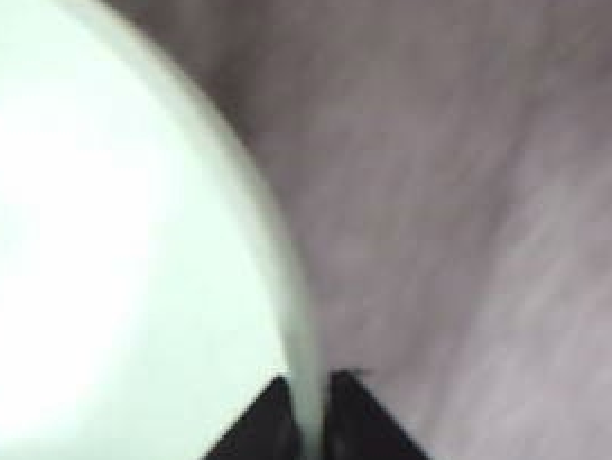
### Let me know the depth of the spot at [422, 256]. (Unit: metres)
Estimated at 0.164m.

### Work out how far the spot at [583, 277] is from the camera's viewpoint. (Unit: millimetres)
It's roughly 159mm from the lens.

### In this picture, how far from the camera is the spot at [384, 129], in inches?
Roughly 6.4in.

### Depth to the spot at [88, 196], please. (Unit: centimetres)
It's 16.2cm away.

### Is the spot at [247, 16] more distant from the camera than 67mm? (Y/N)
Y

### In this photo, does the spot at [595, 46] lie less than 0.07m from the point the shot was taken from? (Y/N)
N

